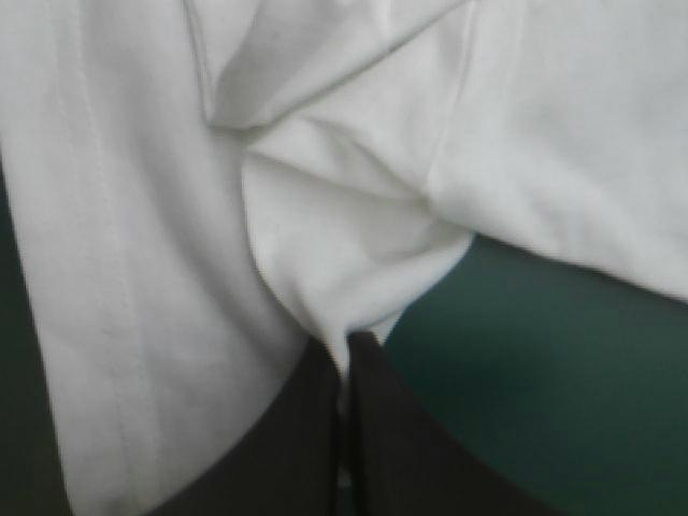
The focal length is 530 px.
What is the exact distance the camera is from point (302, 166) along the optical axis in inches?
4.46

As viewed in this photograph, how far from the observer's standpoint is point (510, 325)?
0.123 meters

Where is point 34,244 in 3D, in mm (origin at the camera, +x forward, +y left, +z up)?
(113, 64, -3)

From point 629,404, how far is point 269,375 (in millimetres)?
84

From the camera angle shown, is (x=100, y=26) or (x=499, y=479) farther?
(x=100, y=26)

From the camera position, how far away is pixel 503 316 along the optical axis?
0.403 feet

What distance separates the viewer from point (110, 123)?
0.115 m

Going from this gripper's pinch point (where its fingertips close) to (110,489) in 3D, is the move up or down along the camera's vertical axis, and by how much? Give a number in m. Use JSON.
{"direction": "down", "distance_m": 0.026}

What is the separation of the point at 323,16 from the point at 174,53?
0.032 m

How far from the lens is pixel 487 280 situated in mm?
122

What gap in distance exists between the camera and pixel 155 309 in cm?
11.7

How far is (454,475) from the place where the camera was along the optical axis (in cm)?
6.6

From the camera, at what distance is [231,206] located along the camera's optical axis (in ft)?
0.376

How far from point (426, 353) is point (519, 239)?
33mm

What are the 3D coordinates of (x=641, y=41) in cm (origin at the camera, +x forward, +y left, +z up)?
(11.8, -6.6, 4.2)

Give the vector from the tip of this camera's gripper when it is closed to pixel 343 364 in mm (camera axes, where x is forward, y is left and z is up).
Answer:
(-18, 1, 6)

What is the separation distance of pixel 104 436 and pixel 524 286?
0.326 ft

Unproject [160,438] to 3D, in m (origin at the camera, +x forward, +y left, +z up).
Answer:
(0.119, 0.040, -0.046)

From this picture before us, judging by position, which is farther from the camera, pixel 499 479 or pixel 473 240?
pixel 473 240

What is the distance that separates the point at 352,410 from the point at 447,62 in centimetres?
7.3

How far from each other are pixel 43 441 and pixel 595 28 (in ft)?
0.496

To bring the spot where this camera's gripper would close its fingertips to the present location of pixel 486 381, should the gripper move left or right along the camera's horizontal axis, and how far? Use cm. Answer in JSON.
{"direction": "right", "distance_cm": 3.2}

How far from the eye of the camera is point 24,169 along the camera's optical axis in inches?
4.42

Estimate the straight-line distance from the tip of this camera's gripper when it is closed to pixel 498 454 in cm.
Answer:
4.1

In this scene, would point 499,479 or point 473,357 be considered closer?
point 499,479
